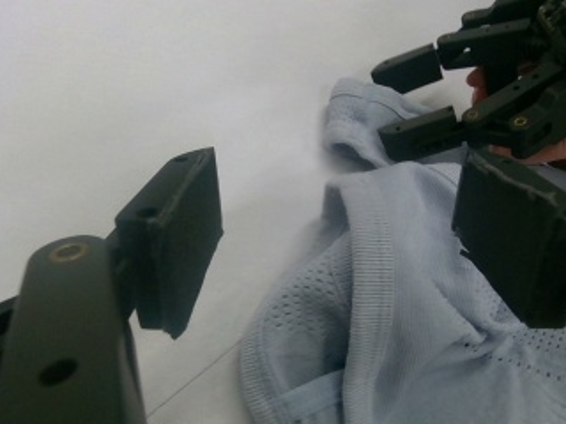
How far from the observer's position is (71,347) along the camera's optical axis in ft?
0.179

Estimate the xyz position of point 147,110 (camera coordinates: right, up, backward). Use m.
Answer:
(-0.068, 0.052, -0.199)

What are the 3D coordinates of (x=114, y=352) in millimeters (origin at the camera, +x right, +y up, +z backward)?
(-23, -19, -54)

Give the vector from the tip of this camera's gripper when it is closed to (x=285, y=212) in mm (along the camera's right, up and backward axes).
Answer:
(-11, -5, -85)

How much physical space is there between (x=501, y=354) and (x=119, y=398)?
6.79 inches

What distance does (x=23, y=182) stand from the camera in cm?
16.5

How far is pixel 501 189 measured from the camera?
8.7cm

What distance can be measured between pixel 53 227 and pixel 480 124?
0.630ft

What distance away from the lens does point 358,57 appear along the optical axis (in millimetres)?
273

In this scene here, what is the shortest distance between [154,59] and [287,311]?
0.158 m

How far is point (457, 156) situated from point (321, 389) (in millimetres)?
152

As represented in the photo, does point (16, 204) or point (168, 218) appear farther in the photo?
point (16, 204)

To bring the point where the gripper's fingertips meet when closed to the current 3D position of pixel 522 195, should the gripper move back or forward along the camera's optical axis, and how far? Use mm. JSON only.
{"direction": "back", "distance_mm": 27}

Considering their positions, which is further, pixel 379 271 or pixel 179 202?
pixel 379 271

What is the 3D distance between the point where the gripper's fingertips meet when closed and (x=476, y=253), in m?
0.042

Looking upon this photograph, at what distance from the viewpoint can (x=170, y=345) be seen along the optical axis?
14.9 centimetres

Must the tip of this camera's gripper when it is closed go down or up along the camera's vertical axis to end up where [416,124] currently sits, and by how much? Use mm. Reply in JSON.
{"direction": "up", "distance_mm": 40}

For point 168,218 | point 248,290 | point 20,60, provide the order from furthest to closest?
1. point 20,60
2. point 248,290
3. point 168,218

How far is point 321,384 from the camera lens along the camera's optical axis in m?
0.142

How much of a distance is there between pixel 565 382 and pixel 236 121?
0.206 metres

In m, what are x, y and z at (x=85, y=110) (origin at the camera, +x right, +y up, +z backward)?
(-0.094, 0.049, -0.190)

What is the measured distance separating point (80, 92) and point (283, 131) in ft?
0.337

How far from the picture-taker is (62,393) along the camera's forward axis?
4.8 cm

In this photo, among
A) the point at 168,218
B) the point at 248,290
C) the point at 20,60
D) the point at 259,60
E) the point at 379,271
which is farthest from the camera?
the point at 259,60

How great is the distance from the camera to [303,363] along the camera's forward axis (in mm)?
153

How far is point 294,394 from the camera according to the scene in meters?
0.142
